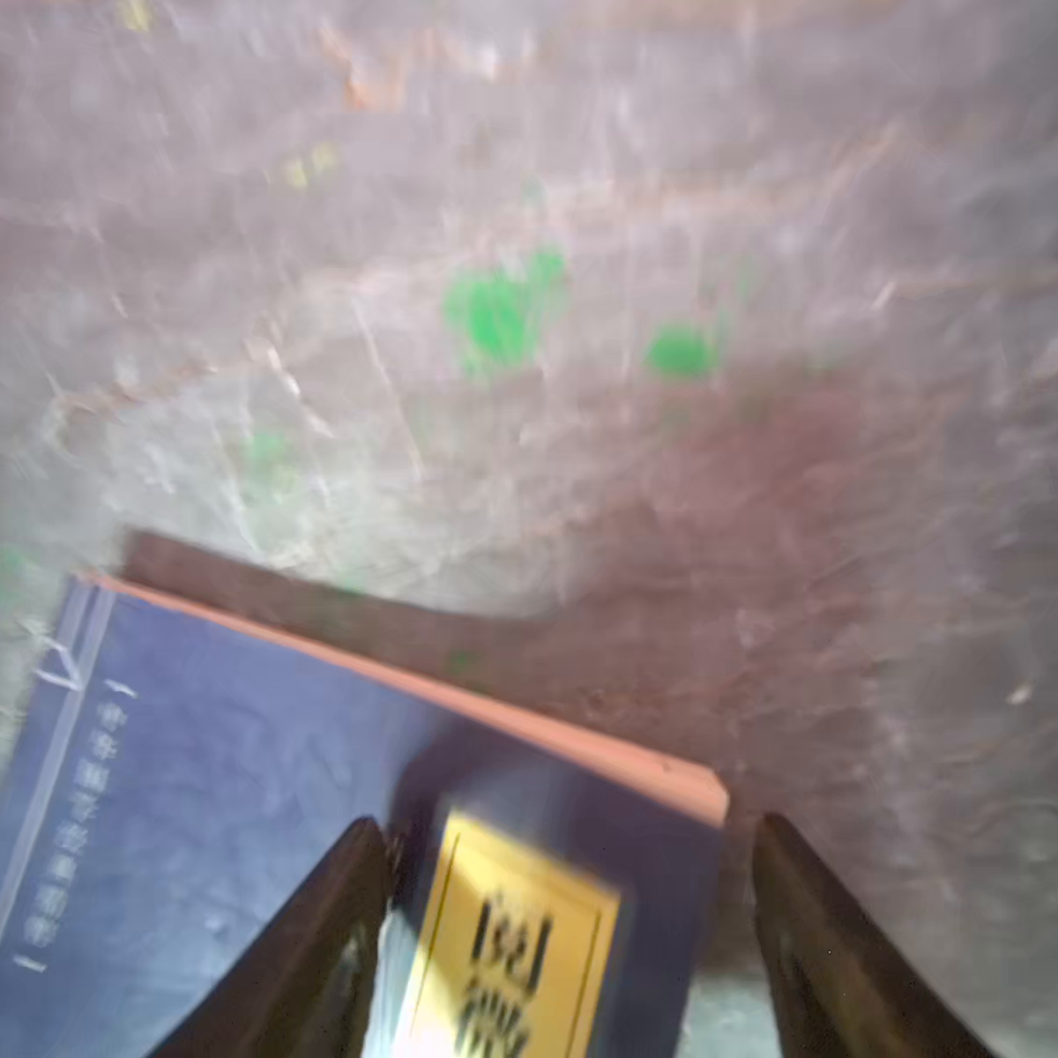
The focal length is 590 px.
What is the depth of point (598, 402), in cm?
12.1
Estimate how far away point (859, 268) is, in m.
0.118
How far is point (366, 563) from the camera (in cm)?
12.3
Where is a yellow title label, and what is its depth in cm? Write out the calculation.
Location: (516, 938)
Endpoints: (421, 933), (603, 975)
Size in the image = sqrt((603 - 421)^2 + (975 - 933)^2) = 187 px
Actual size ≈ 2.8 cm
Distance from the camera = focal length * actual size / size in the image = 590 * 2.8 / 187 = 8.8 cm
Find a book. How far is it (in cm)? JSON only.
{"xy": [210, 740], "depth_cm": 11.1}
